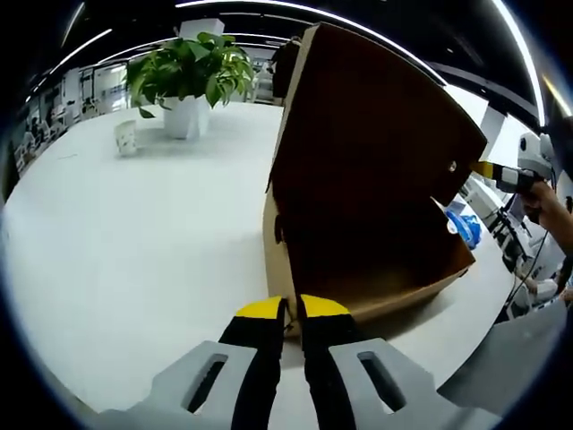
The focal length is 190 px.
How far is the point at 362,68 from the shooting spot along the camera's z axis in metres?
0.121

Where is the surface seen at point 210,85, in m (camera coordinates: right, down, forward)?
(-0.171, -0.265, 0.298)

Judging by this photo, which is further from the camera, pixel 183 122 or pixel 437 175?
pixel 183 122

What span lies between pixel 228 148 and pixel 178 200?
217mm

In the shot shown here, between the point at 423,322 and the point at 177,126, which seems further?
the point at 177,126

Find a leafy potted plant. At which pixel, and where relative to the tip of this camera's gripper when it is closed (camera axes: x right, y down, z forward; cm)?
[188, 76], offset (-23.1, -35.4, 16.4)

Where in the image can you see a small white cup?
(126,137)

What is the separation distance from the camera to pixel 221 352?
5.3cm

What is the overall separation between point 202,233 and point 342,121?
0.219m

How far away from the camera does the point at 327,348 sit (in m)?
0.060

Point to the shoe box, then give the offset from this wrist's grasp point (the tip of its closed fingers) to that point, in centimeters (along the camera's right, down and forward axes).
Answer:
[376, 197], offset (11.5, -7.2, 11.5)

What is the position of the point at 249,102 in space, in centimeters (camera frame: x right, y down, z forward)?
(-73.5, -184.2, 269.9)

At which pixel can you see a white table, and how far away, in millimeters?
(134,233), 202 millimeters

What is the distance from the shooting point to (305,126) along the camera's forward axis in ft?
0.522

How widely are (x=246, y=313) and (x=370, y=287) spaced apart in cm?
19.0

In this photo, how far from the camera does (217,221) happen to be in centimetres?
25.8

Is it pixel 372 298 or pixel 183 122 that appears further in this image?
pixel 183 122

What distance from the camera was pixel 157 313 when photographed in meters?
0.144

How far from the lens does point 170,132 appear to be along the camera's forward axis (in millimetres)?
408

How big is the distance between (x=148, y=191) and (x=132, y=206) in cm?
4.4

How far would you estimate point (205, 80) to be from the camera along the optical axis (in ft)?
1.041
